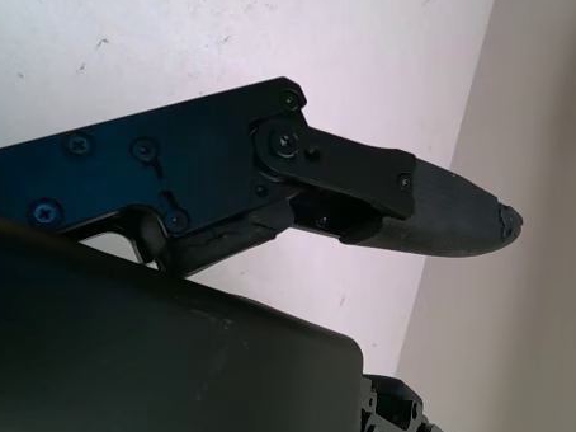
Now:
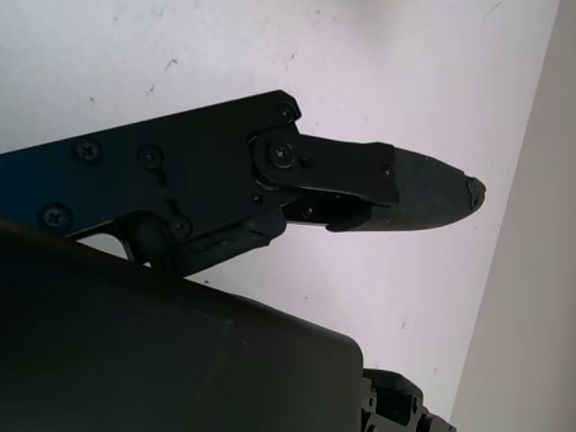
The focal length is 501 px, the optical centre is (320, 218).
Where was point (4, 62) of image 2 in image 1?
out of view
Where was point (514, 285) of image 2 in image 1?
[452, 264]
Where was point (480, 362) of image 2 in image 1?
[420, 338]
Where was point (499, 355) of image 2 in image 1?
[438, 330]
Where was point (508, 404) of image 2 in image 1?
[446, 376]
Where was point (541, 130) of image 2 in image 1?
[477, 116]
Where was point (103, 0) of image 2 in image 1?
out of view
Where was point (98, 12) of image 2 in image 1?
out of view
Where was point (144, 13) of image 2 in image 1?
out of view
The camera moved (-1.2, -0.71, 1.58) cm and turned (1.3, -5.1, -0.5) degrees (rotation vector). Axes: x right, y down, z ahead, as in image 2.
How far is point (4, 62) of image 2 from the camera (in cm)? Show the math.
Same point in image 1: out of view, so can't triangulate
Depth by eye ≈ 15.8 cm
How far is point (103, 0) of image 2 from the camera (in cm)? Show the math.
Same point in image 1: out of view, so can't triangulate
Depth by eye ≈ 18.2 cm
